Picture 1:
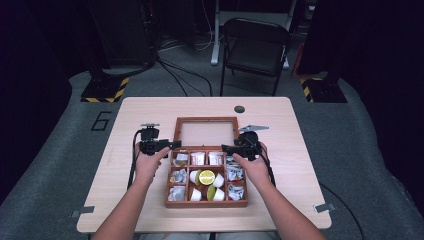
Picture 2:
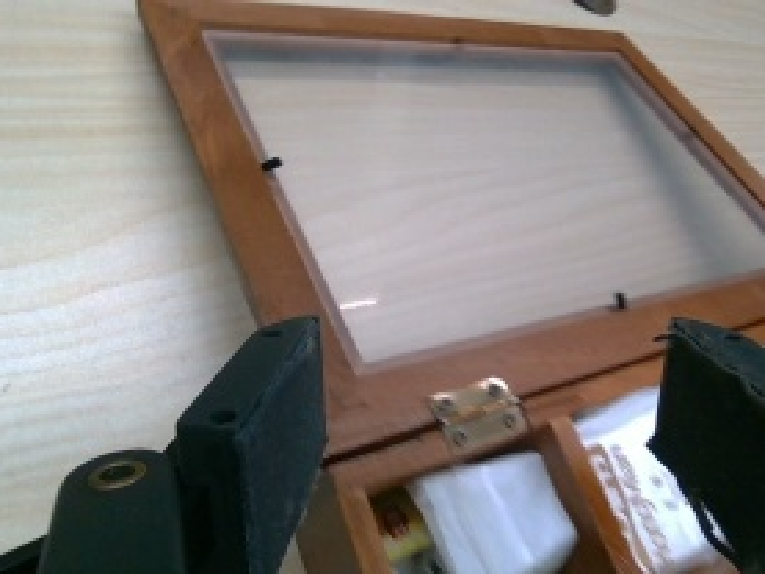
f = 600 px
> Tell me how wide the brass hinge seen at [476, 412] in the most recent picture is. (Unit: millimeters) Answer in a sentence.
That'd be about 16 mm.
